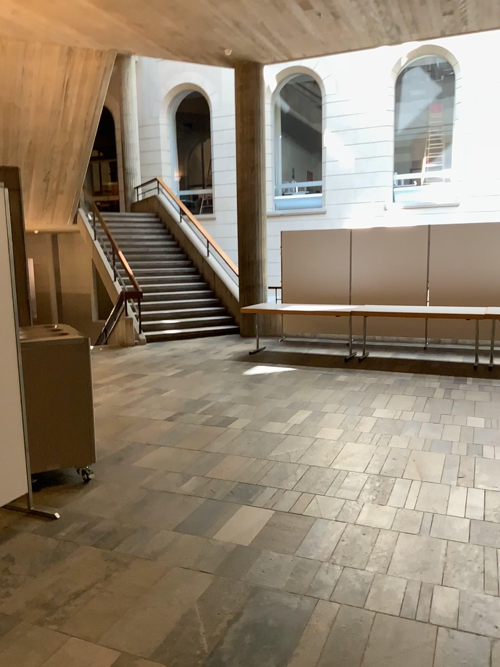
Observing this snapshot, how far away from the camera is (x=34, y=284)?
4992 millimetres

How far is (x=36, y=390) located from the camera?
3508 mm

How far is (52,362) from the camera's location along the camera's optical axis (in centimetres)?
364

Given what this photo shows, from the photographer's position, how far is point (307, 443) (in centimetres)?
448

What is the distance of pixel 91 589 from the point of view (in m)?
2.59

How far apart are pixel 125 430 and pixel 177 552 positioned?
7.12 feet

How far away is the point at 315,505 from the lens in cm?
340

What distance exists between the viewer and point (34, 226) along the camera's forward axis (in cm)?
491

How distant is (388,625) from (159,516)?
150cm

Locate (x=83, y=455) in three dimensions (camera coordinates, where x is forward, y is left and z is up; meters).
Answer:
(3.89, 1.16, -0.91)

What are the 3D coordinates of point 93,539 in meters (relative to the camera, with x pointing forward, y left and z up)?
(3.04, 0.85, -1.17)

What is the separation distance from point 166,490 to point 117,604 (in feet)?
3.98

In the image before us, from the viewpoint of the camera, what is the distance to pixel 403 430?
468 centimetres

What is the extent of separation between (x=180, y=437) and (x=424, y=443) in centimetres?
199

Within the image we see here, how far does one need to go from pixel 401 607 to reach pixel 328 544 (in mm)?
585

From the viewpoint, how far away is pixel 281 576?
8.71ft

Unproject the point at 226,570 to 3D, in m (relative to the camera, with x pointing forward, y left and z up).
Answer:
(2.71, 0.11, -1.19)

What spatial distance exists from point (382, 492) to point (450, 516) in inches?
18.1
